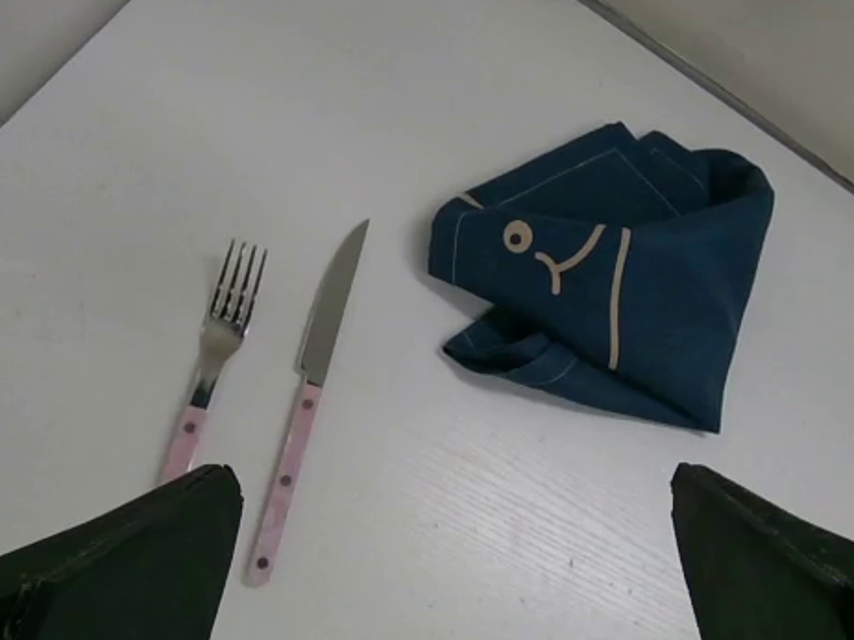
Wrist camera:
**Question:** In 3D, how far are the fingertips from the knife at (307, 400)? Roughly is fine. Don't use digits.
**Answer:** Twenty-nine centimetres.

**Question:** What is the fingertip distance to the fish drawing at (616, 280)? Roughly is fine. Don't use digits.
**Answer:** Thirty-two centimetres.

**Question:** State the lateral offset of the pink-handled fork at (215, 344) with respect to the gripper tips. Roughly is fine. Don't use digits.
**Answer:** Fourteen centimetres to the left.

